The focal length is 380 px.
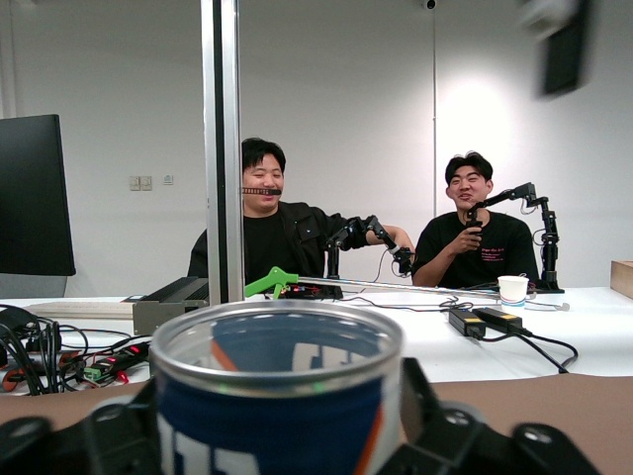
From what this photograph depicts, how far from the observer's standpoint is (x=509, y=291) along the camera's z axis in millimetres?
966

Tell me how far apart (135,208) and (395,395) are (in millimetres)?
3588

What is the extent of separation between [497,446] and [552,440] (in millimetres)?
14

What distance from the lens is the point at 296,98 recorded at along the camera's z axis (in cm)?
331.2

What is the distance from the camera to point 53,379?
55.7 centimetres

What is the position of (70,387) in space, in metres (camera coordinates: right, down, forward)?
(-0.353, 0.207, 0.538)

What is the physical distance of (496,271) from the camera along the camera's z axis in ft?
4.822

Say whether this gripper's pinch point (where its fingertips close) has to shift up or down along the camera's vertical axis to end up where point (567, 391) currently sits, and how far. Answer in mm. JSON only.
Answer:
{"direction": "down", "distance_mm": 141}

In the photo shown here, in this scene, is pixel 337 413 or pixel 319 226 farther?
pixel 319 226

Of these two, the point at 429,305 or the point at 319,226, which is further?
the point at 319,226

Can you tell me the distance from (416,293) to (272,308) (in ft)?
3.471

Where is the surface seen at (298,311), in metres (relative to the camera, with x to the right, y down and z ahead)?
(-0.009, 0.030, 0.165)

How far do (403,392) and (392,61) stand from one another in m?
3.619

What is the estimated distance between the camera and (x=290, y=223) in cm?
155.4

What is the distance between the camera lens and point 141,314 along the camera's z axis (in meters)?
0.597

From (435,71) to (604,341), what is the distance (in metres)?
3.141

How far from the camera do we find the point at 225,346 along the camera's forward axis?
0.154 metres

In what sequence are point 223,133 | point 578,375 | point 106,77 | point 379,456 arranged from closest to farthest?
point 379,456
point 223,133
point 578,375
point 106,77

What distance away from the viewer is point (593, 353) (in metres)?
0.674

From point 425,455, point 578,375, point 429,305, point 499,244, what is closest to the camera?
point 425,455

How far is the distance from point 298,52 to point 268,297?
2.809 meters

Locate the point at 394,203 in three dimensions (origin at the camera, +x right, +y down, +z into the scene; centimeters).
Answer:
(66.6, -34.2, 343.2)

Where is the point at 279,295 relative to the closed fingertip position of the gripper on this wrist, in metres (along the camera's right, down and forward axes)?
(-0.102, 0.088, 0.910)

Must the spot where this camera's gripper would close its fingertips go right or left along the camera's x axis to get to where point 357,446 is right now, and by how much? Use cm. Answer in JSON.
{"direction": "right", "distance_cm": 2.0}

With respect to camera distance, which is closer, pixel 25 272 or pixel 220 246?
pixel 220 246

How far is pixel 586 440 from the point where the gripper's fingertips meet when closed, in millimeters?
411

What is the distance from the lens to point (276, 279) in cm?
102.6
